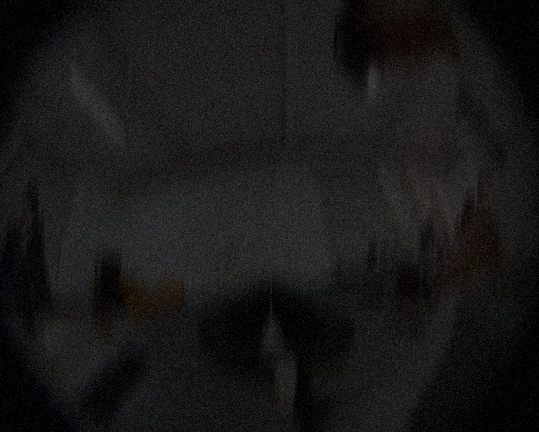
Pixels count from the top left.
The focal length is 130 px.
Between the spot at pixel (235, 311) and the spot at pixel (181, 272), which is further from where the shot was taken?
For the spot at pixel (181, 272) versus the spot at pixel (235, 311), the deeper object is the spot at pixel (181, 272).
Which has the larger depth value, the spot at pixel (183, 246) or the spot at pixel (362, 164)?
Of the spot at pixel (183, 246) and the spot at pixel (362, 164), the one sitting further away is the spot at pixel (362, 164).
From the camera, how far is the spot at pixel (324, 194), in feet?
In camera coordinates, the spot at pixel (324, 194) has a depth of 5.9 ft.
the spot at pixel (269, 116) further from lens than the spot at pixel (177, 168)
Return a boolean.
false
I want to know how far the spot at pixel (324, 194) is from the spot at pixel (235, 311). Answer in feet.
distance from the spot at pixel (324, 194) to the spot at pixel (235, 311) is roughly 6.4 ft
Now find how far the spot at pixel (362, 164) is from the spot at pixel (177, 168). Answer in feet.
The spot at pixel (362, 164) lies at a distance from the spot at pixel (177, 168) of about 11.8 ft.
